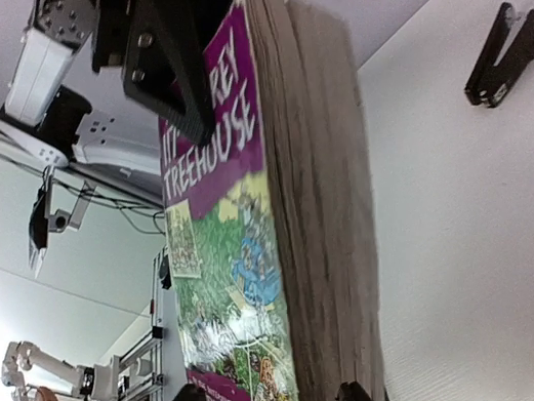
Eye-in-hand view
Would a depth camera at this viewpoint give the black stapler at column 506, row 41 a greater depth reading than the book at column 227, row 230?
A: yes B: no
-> A
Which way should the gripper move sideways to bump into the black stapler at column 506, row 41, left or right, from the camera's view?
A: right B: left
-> A
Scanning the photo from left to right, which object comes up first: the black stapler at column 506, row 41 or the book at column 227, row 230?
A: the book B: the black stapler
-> A
